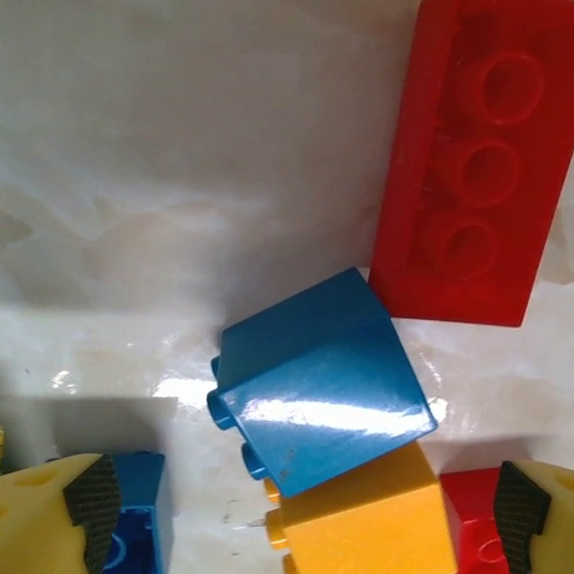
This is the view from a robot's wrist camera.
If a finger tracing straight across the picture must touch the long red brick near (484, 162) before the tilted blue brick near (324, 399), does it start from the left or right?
right
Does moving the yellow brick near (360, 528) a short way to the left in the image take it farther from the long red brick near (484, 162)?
yes
